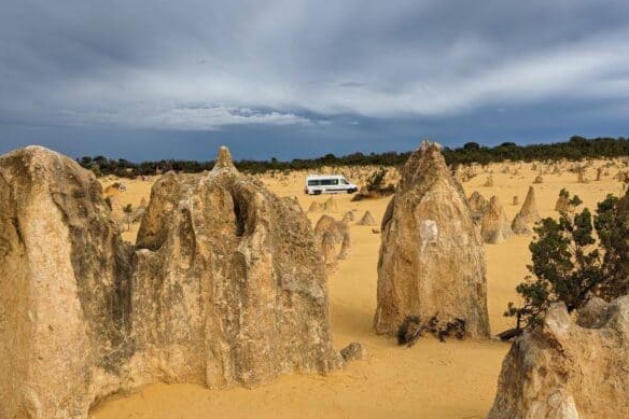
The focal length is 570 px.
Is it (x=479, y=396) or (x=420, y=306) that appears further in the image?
(x=420, y=306)

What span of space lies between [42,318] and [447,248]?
589cm

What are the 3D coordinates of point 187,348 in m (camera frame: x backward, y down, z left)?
(-6.68, 1.62, 1.47)

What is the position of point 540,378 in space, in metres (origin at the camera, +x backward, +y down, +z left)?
(-4.50, 1.39, -1.86)

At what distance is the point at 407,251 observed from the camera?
9.31 metres

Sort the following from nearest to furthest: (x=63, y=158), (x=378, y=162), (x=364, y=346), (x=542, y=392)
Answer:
(x=542, y=392) < (x=63, y=158) < (x=364, y=346) < (x=378, y=162)

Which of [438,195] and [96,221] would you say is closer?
[96,221]

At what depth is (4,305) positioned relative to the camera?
234 inches

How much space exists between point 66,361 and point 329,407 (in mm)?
2770

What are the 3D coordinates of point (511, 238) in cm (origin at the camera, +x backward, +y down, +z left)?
(-1922, 100, -681)

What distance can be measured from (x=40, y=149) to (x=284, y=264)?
3.01m

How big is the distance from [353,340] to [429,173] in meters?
3.09

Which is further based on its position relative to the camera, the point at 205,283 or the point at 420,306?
the point at 420,306

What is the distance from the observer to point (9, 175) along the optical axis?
19.6ft

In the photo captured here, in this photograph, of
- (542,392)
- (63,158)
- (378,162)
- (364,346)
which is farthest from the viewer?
(378,162)

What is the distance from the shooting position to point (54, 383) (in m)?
5.77

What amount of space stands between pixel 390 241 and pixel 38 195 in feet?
18.1

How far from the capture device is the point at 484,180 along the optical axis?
38291mm

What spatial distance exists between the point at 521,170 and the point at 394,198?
120 feet

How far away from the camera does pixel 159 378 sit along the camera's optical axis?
668 centimetres

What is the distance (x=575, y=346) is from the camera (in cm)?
462

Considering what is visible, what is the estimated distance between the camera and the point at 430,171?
9.59 m

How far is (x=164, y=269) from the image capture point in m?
6.69
